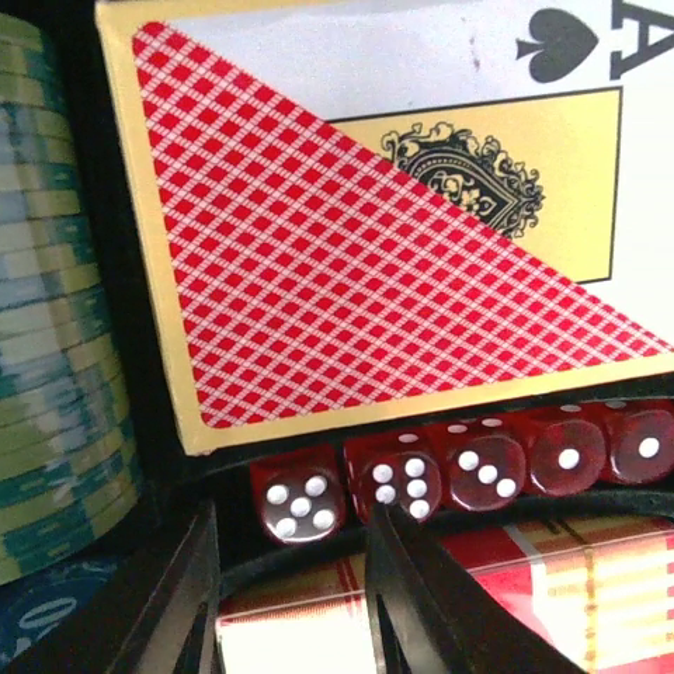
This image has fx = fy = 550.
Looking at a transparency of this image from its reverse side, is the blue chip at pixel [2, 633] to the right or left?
right
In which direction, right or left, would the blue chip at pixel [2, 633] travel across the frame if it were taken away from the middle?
left
